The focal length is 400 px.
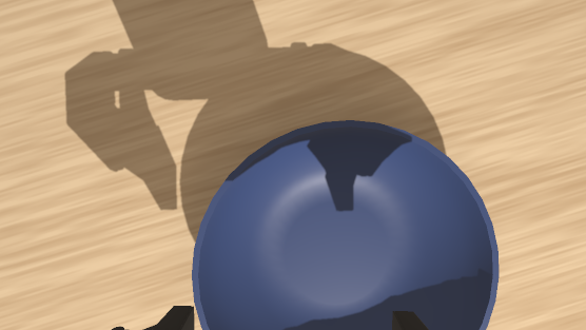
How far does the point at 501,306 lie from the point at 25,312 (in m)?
0.267

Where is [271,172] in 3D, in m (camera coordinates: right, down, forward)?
(-0.011, 0.004, 0.200)

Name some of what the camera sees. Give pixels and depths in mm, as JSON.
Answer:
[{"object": "bowl", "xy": [344, 243], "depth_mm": 219}]

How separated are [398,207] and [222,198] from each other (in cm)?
9.6

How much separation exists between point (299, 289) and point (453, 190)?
0.097 meters

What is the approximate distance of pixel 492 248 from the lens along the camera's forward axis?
189 millimetres

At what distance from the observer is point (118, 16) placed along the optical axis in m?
0.207

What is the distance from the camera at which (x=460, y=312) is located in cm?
20.3

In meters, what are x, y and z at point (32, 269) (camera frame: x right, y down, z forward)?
(-0.143, 0.057, 0.217)

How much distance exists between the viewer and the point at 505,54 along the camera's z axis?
8.58 inches

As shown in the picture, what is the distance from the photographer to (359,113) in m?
0.217

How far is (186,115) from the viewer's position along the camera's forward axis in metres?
0.213

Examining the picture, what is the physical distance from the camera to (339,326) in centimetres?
22.2

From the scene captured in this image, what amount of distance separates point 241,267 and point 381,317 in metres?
0.082

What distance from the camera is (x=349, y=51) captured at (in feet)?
0.702
